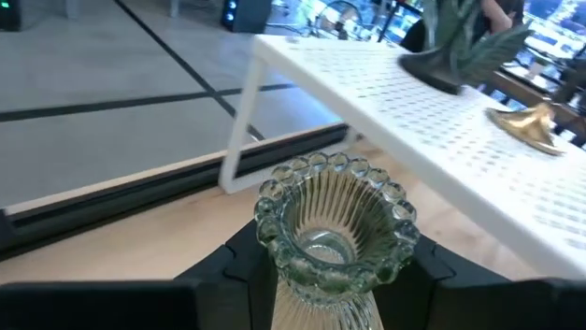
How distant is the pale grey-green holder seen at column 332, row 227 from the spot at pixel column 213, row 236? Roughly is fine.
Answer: 20 cm
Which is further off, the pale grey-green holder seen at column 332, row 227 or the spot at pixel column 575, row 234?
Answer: The spot at pixel column 575, row 234
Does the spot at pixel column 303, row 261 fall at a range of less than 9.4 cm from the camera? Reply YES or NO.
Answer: YES
